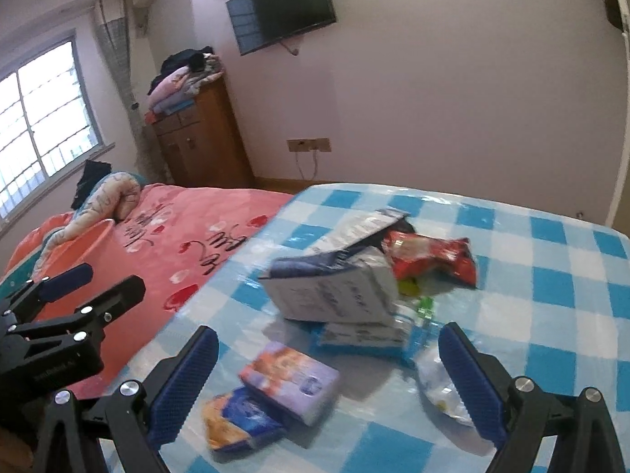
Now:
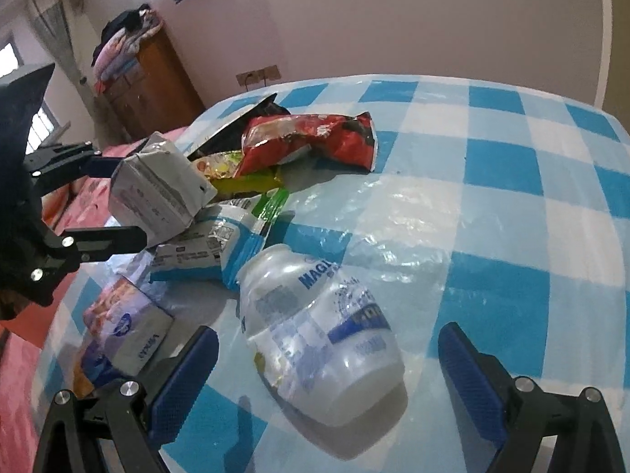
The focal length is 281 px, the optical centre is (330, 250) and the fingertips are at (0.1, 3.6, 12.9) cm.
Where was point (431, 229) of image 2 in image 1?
[517, 329]
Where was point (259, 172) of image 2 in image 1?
[406, 279]
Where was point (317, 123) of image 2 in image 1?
[443, 248]
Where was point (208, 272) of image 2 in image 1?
[383, 350]
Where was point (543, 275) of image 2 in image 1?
[573, 355]
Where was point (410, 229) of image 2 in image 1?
[506, 329]
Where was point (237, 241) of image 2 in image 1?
[411, 332]
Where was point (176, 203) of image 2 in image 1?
[381, 301]
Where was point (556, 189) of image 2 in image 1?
[582, 303]
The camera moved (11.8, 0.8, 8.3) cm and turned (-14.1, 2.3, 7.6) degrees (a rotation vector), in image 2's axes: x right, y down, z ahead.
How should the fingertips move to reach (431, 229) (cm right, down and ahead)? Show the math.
Match in image 1: (517, 329)
Lens distortion: too large to triangulate
Depth by eye ≈ 15.2 cm
Right of the camera ≈ 5.7 cm
Down from the camera ≈ -1.2 cm
From the fingertips = (right, down, depth) - fingertips = (5.7, -1.2, 15.2) - (0.1, 3.6, 12.9) = (5.6, -4.8, 2.3) cm
Between the fingers? no
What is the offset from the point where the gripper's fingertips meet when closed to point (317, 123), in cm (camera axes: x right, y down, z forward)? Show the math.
Match in image 1: (443, 248)
Lens distortion: too large to triangulate
Depth by eye ≈ 20.0 cm
Right of the camera ≈ -1.0 cm
Down from the camera ≈ -9.8 cm
From the fingertips = (right, down, depth) - fingertips = (-1.0, -9.8, 20.0) - (0.1, 3.6, 12.9) = (-1.1, -13.4, 7.1) cm
Between the fingers? no
